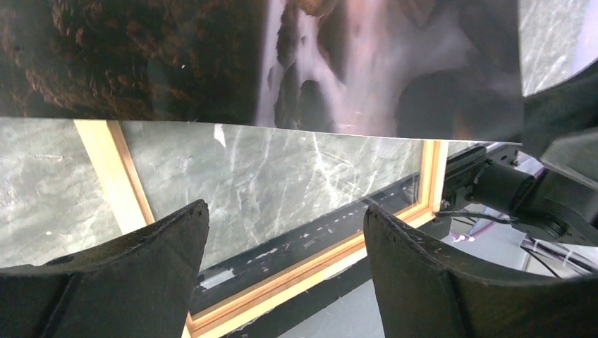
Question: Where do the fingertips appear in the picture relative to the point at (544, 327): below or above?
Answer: The fingertips appear above the point at (544, 327) in the picture.

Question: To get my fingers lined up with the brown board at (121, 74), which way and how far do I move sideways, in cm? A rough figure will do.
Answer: Roughly 9 centimetres to the left.

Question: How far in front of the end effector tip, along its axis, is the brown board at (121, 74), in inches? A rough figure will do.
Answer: I'd say 3 inches.

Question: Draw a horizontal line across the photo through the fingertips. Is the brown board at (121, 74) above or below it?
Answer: The brown board at (121, 74) appears above the fingertips in the photo.

